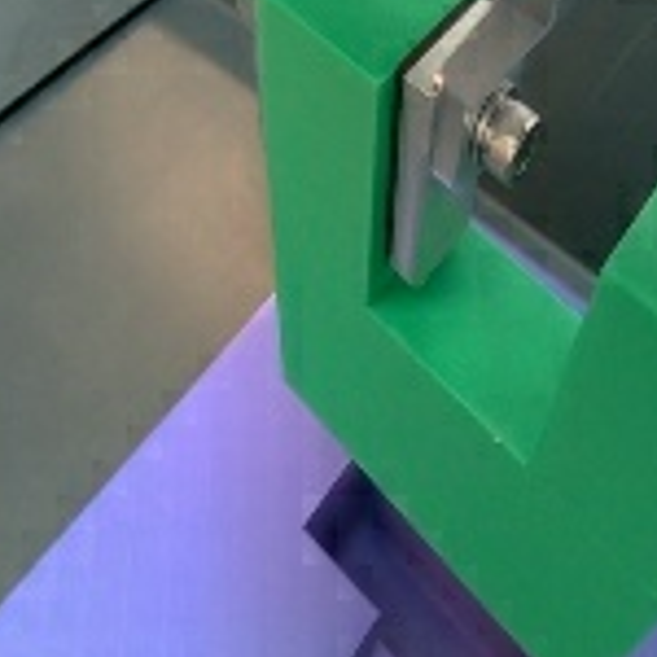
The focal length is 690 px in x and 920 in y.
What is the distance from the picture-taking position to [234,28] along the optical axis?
46.0 centimetres

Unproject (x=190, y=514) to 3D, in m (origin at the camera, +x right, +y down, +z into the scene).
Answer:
(-0.049, 0.050, 0.244)

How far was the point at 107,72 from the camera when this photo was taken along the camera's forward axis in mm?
441

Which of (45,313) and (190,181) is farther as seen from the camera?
(190,181)

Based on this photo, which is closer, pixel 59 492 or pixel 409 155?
pixel 409 155

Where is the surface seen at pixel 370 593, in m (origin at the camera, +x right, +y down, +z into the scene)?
(0.016, 0.078, 0.269)

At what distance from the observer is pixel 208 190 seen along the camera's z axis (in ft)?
1.28

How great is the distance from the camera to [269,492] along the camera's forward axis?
0.813 feet

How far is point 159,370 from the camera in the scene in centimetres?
33.7

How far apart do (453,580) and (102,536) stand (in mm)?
128

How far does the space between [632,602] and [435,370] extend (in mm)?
50

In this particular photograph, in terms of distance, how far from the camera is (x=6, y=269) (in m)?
0.37

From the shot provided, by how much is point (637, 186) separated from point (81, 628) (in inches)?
11.62

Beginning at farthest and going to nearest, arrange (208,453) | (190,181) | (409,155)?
(190,181), (208,453), (409,155)

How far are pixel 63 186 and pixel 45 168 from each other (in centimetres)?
1.8

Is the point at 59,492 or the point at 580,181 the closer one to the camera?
the point at 59,492

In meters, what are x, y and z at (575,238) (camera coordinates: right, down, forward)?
(0.133, -0.036, 0.368)

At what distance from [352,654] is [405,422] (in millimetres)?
89

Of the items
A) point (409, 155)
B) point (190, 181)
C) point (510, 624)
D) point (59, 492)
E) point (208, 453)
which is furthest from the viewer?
point (190, 181)

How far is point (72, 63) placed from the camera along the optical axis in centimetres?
44.5

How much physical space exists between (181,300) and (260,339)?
0.303ft

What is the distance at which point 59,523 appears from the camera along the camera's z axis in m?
0.30

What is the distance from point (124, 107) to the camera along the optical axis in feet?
1.39
